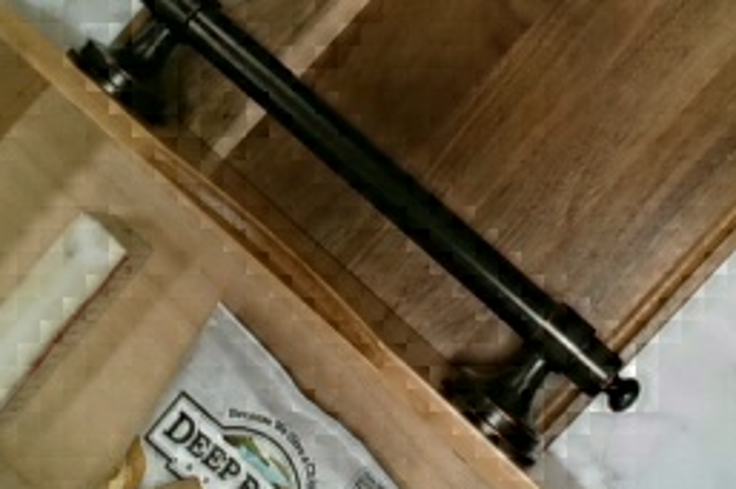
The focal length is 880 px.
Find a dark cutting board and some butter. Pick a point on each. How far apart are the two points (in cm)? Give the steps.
Dark cutting board: pixel (637, 132), depth ≈ 43.7 cm
Butter: pixel (27, 321), depth ≈ 42.0 cm
Difference across the image ≈ 30.7 cm
Depth difference = 43.7 − 42.0 = 1.7 cm
Straight-line distance = √(difference across the image² + depth difference²) = √(30.7² + 1.7²) = 30.7 cm
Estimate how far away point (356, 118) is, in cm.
45.5
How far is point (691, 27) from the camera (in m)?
0.439
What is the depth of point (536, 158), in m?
0.442
